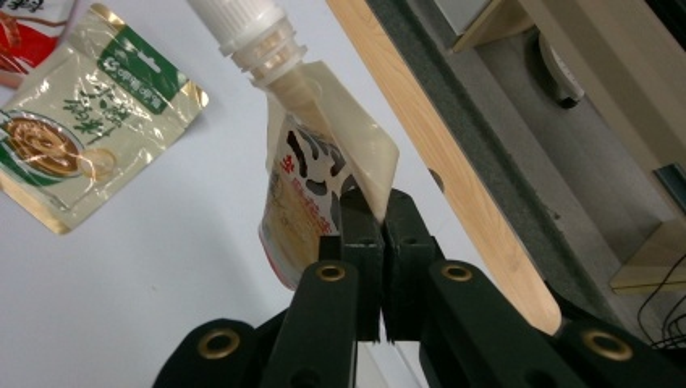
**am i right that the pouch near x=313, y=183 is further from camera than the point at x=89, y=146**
nope

